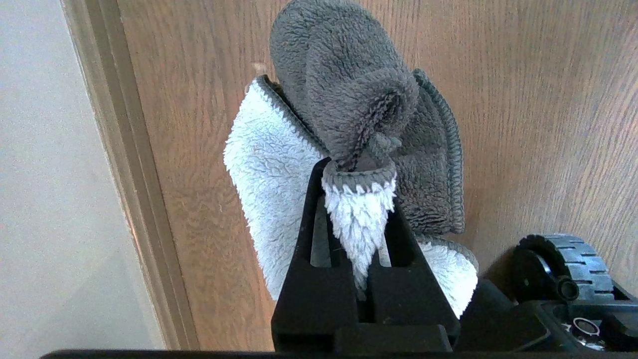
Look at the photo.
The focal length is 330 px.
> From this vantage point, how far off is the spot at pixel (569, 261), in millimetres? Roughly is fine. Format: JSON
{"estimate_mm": 391}
